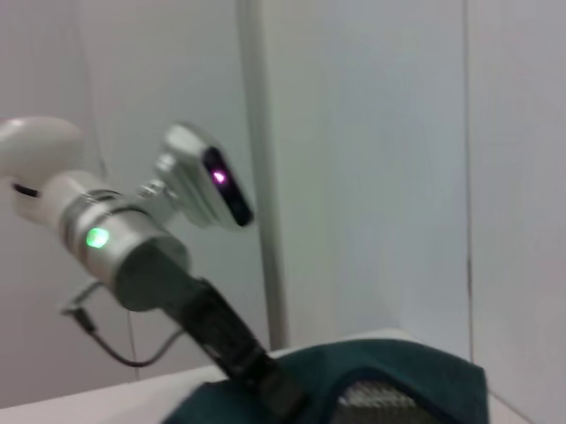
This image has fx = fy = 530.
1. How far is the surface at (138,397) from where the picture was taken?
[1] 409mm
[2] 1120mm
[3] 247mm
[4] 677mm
4
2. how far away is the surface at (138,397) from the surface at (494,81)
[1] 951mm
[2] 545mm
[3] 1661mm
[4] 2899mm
2
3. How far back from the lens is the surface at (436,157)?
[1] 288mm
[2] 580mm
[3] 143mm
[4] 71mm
2
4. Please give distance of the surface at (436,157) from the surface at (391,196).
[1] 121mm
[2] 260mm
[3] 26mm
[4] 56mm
1
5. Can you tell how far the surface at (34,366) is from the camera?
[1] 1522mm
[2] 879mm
1
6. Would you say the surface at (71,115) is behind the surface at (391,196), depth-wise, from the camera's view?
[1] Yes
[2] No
1
